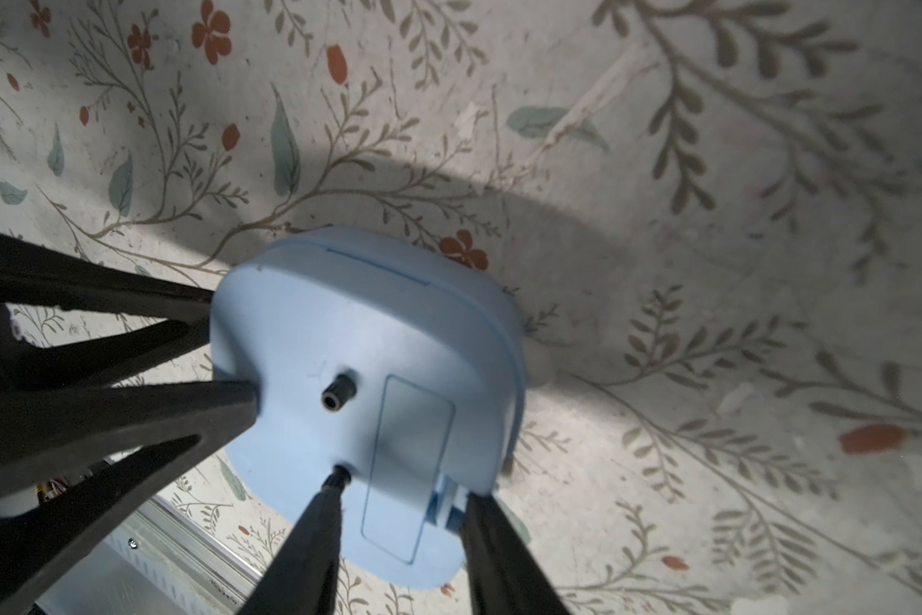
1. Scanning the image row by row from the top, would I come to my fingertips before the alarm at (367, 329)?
No.
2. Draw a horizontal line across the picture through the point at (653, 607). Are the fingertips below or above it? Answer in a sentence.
In the picture, the fingertips are above the point at (653, 607).
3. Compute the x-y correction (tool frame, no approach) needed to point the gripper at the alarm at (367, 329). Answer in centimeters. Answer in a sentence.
Lining the jaws up with the alarm at (367, 329) requires a translation of 0.9 centimeters to the left and 4.4 centimeters up.
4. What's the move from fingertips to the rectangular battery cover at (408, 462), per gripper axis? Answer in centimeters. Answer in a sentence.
The move that takes the tool tip to the rectangular battery cover at (408, 462), in its own frame, is 0.0 centimeters to the left, 1.3 centimeters up and 0.3 centimeters forward.
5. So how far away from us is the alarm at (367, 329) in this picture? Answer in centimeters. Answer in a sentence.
The distance from the camera to the alarm at (367, 329) is 8.4 centimeters.
